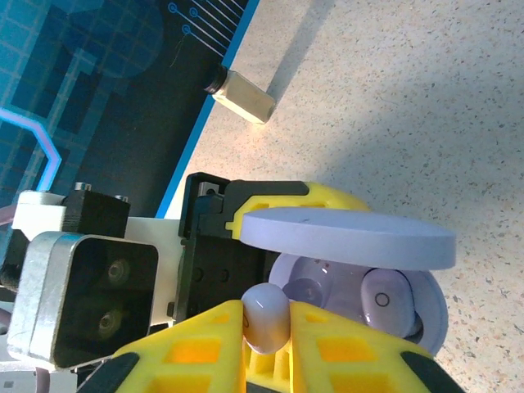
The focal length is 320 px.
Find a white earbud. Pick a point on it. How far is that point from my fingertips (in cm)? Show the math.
Where the fingertips would meet: at (267, 318), depth ~ 9.3 cm
White earbud: at (266, 303), depth ~ 8.6 cm
Forward = object depth - fingertip depth = 8.6 - 9.3 = -0.7 cm
Right of the fingertips ~ 0.0 cm
Down from the fingertips ~ -0.7 cm
Straight-line distance = sqrt(forward**2 + right**2 + down**2) = sqrt((-0.7)**2 + 0.0**2 + (-0.7)**2) = 1.0 cm
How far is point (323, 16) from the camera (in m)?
0.471
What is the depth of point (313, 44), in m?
0.470
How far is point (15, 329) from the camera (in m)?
0.099
